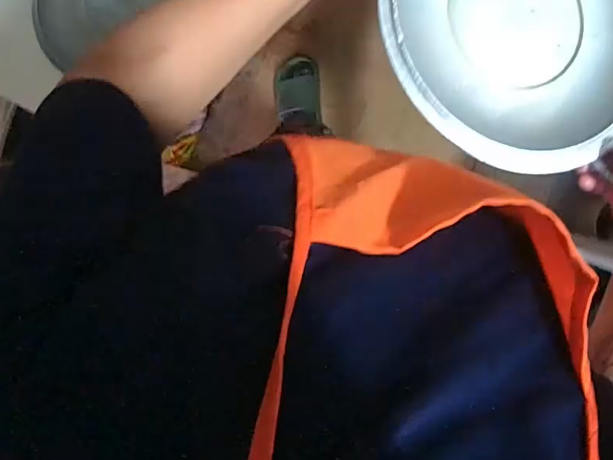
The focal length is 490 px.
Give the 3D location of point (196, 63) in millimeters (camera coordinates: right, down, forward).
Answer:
(-74, -107, 300)

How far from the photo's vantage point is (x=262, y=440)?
154 mm

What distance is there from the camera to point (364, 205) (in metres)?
0.271

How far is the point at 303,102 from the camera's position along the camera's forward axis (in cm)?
116.7

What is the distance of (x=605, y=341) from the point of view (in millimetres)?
364

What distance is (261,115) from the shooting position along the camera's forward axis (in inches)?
47.02

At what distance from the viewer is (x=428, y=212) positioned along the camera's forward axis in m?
0.280

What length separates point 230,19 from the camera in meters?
0.303

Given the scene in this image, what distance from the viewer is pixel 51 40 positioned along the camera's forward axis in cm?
56.5

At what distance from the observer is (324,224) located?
25.2 centimetres
